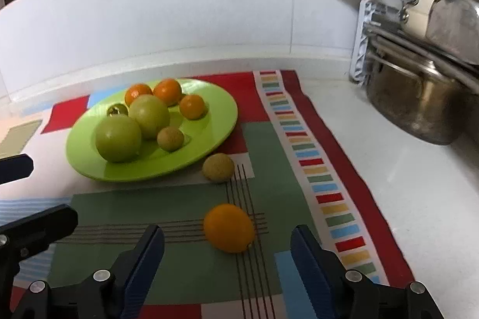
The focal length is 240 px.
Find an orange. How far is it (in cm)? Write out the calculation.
Location: (229, 228)
Opposite edges: (208, 212), (248, 245)
Apparent size = √((248 − 208)² + (245 − 212)²) = 52 px
Actual size ≈ 3.6 cm
Depth = focal length × actual size ÷ apparent size = 240 × 3.6 ÷ 52 = 16.6 cm
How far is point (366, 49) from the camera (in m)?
0.335
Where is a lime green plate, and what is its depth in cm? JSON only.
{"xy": [205, 133], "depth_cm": 25.6}
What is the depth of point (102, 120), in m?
0.216
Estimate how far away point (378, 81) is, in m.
0.296
